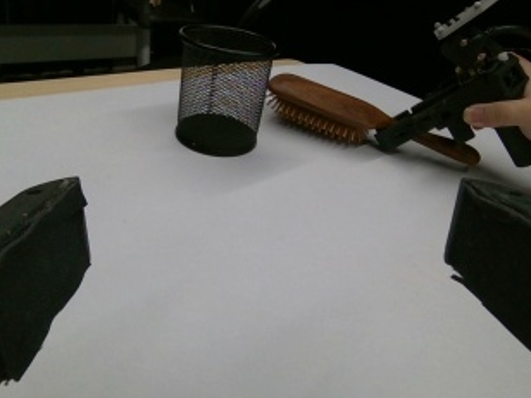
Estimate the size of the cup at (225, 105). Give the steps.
Real size ~ 12.5 cm
Edge pixels: (224, 156), (228, 28)
Size in pixels = sqrt((228 - 224)**2 + (156 - 28)**2) = 128 px
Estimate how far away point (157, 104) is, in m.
0.430
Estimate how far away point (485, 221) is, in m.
0.081
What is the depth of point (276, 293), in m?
0.227
